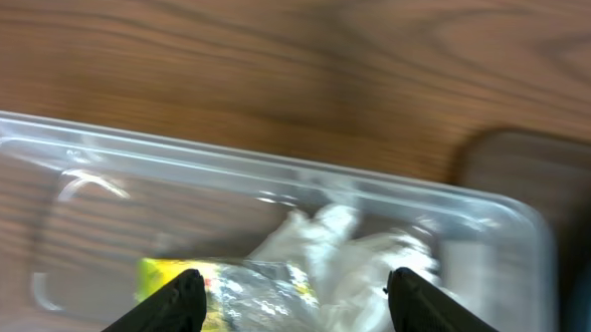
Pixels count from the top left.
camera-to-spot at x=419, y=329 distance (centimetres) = 7.5
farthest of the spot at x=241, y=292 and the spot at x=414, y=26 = spot at x=414, y=26
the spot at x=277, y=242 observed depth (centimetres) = 24.1
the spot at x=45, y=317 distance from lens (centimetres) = 23.1
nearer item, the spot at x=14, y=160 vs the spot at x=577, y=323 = spot at x=577, y=323
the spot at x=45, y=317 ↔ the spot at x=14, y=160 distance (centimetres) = 12.5
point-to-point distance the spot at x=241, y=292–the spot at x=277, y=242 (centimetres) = 4.3
